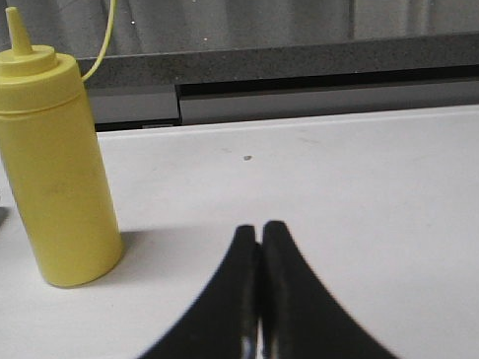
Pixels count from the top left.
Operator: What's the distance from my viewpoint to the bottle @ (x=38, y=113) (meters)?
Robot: 0.307 m from the camera.
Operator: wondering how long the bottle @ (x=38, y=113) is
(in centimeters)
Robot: I'd put the bottle @ (x=38, y=113) at 20.2 cm.
